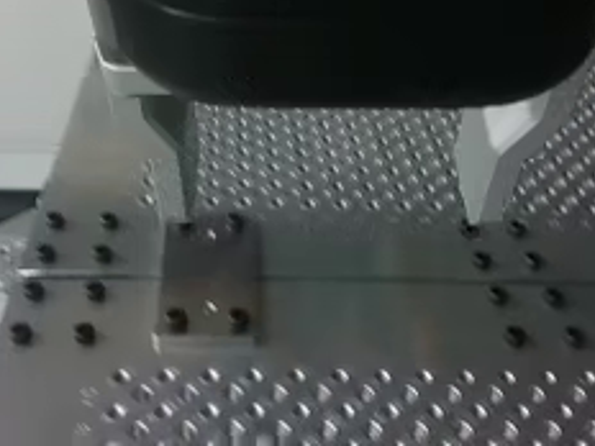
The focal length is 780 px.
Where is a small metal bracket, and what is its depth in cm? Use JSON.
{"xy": [209, 298], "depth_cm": 39.3}
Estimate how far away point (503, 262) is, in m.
0.44
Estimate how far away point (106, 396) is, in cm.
34.5
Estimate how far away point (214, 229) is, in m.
0.44
